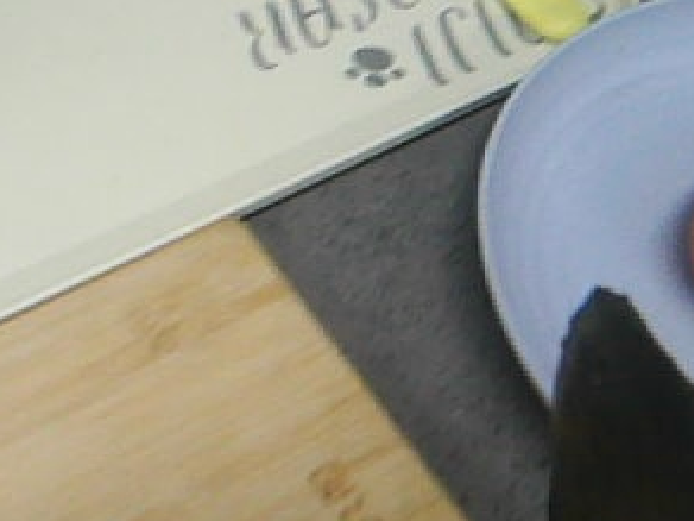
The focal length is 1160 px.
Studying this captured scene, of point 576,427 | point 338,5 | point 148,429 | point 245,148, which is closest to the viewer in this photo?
point 576,427

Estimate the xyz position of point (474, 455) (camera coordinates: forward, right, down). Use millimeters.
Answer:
(353, 36, 56)

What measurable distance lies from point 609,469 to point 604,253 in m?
0.293

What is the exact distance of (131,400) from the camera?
334 millimetres

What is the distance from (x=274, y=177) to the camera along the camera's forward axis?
38.4 centimetres

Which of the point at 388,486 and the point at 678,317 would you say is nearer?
the point at 388,486

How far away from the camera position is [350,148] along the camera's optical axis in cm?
39.3

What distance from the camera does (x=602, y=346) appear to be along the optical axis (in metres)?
0.103

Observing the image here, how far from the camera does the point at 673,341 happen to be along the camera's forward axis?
373mm

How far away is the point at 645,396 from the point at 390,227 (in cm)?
29.7

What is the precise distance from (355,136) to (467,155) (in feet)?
0.133

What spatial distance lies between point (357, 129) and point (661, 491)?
1.044 ft

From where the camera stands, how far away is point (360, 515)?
12.82 inches

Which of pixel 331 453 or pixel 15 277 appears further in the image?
pixel 15 277

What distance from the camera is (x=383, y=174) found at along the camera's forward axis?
1.325 feet

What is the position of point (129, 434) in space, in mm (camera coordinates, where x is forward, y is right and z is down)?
(328, -61, 49)

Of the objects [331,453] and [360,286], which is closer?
[331,453]

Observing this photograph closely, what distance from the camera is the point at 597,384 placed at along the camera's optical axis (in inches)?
4.01

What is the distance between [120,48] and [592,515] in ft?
1.131

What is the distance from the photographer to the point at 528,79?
38.8 centimetres

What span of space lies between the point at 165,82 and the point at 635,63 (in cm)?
16.3

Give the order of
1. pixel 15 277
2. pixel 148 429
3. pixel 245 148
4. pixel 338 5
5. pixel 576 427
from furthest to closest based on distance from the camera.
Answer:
pixel 338 5 → pixel 245 148 → pixel 15 277 → pixel 148 429 → pixel 576 427

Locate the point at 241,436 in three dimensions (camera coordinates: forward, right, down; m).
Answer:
(0.333, -0.030, 0.050)
